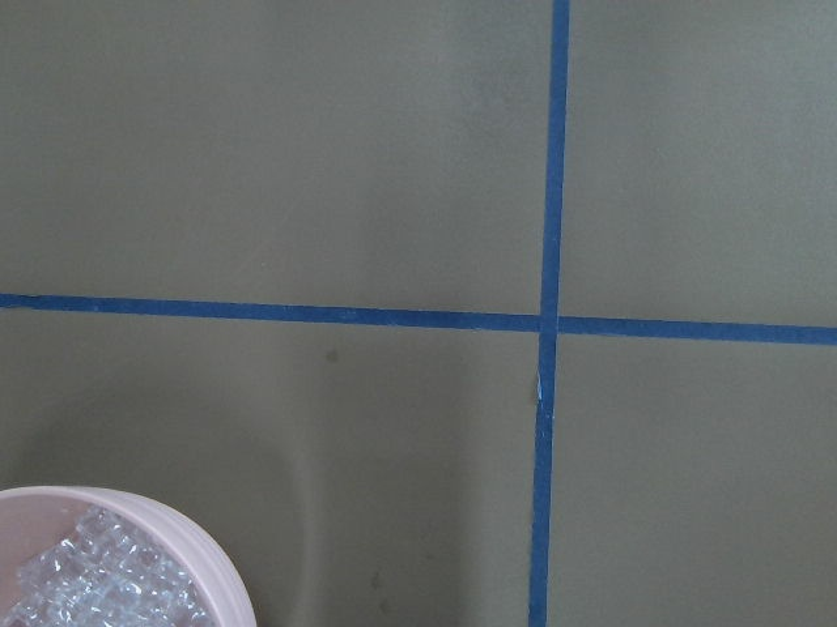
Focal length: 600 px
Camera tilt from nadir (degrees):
9
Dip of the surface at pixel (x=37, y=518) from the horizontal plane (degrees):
70
